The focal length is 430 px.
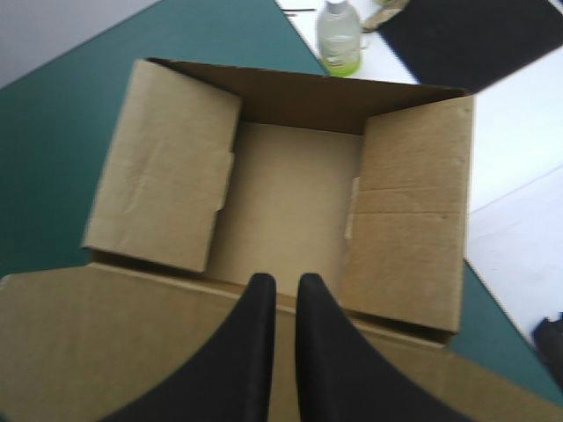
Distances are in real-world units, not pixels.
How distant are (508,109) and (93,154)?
1.666 ft

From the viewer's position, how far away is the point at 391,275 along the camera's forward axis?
306 mm

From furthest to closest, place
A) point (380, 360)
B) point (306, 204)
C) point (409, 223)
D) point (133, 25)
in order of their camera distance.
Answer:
point (133, 25) > point (306, 204) > point (409, 223) > point (380, 360)

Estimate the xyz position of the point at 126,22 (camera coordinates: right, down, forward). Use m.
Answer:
(-0.210, -0.230, 0.598)

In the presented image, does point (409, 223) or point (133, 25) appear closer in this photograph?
point (409, 223)

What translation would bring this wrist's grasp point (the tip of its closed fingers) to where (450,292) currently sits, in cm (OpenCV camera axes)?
(10.4, 3.1, 14.9)

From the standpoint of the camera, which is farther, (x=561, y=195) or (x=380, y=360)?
(x=561, y=195)

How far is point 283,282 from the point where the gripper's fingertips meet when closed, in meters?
0.289

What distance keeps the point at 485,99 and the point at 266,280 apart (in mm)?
520

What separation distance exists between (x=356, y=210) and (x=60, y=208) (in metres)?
0.355

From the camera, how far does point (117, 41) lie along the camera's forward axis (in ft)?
1.934

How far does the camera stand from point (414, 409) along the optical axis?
0.204 feet

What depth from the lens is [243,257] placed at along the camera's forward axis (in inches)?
16.57

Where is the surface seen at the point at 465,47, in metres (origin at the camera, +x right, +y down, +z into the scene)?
(0.239, -0.185, 0.567)

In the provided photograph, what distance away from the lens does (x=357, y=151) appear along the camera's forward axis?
1.427 ft

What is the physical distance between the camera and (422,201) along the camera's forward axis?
1.005 ft

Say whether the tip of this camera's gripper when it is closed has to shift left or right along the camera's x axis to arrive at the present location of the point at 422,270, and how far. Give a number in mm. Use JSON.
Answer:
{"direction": "right", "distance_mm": 93}

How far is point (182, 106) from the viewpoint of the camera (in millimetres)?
361

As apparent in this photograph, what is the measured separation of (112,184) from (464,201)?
24.6 cm

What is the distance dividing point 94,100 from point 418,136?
0.422m

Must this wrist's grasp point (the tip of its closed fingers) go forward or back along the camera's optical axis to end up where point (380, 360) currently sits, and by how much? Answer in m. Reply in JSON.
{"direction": "back", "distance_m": 0.044}

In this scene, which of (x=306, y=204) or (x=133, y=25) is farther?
(x=133, y=25)

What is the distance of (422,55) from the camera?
1.887 feet

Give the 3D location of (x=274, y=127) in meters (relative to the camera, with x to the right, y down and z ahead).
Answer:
(-0.006, -0.068, 0.461)

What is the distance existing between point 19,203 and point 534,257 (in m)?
0.589

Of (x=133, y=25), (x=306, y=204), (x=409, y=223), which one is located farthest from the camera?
(x=133, y=25)

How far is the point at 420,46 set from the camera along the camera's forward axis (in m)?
0.580
